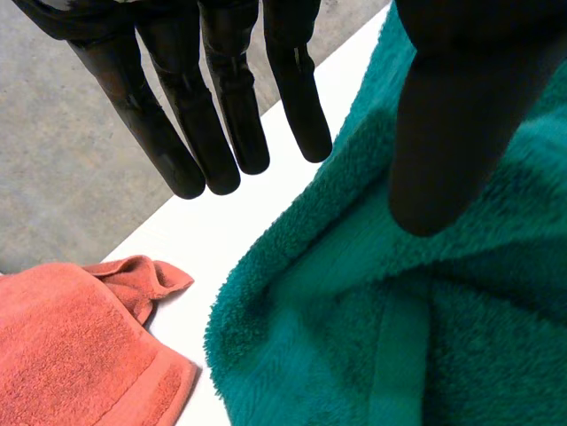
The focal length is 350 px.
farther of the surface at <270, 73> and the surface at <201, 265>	the surface at <270, 73>
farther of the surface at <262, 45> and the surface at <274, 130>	the surface at <262, 45>
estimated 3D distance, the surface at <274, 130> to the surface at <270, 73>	171 millimetres
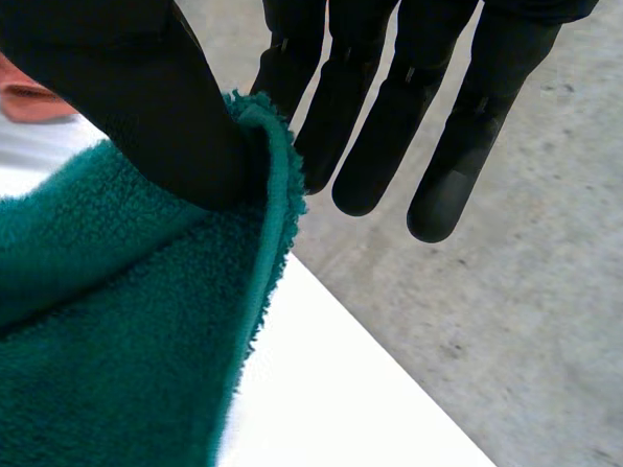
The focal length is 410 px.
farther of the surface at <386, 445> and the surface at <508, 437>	the surface at <508, 437>
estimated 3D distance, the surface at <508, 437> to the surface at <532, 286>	201 millimetres
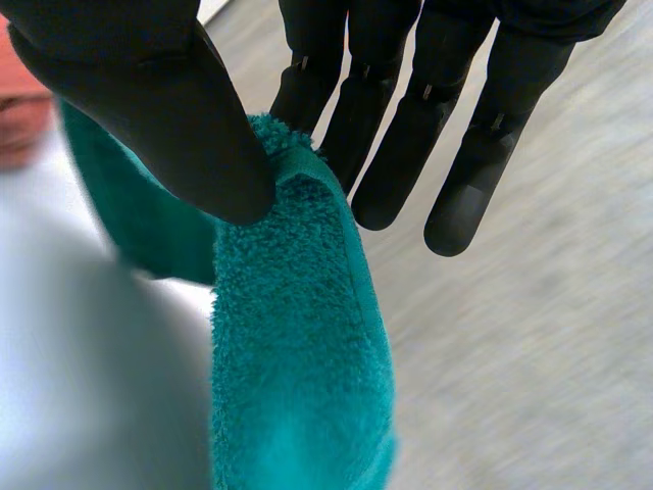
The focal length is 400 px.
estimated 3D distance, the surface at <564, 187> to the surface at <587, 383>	256 millimetres
